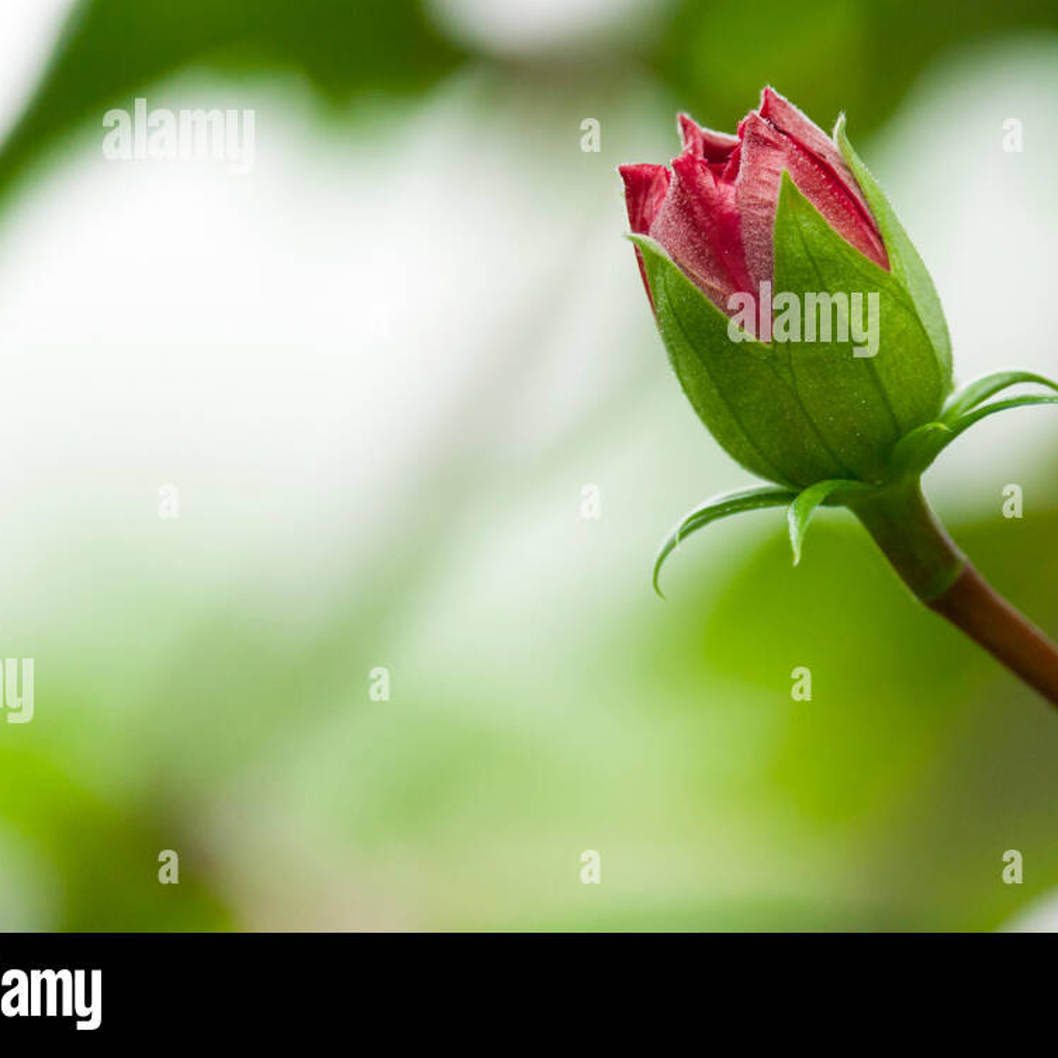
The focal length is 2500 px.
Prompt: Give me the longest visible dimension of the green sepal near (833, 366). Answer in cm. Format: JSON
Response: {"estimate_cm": 3}

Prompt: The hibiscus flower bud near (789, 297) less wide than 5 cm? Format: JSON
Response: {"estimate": true}

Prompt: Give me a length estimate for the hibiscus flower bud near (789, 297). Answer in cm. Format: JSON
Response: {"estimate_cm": 3}

